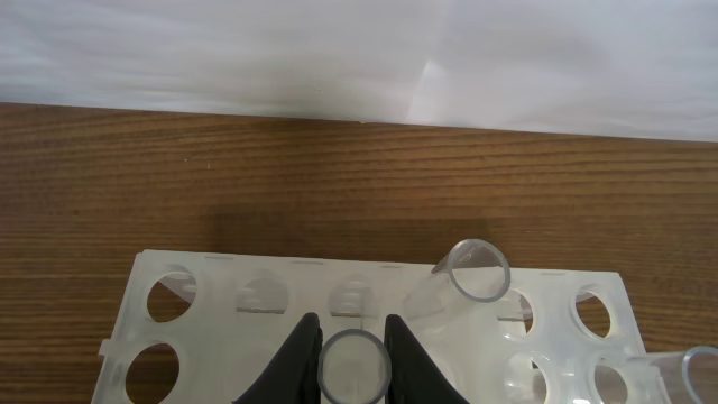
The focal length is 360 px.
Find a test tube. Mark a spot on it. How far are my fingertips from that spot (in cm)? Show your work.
Where the fingertips would meet: at (352, 337), depth ≈ 9.7 cm
Test tube: at (355, 364), depth ≈ 7.9 cm
Forward = object depth - fingertip depth = 7.9 - 9.7 = -1.8 cm
Right of the fingertips ≈ 0.0 cm
Down from the fingertips ≈ 0.0 cm
Total distance = √(forward² + right² + down²) = √((-1.8)² + 0.0² + 0.0²) = 1.8 cm
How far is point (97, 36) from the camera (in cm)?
21.7
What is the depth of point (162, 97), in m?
0.260
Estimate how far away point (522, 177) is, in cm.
27.0
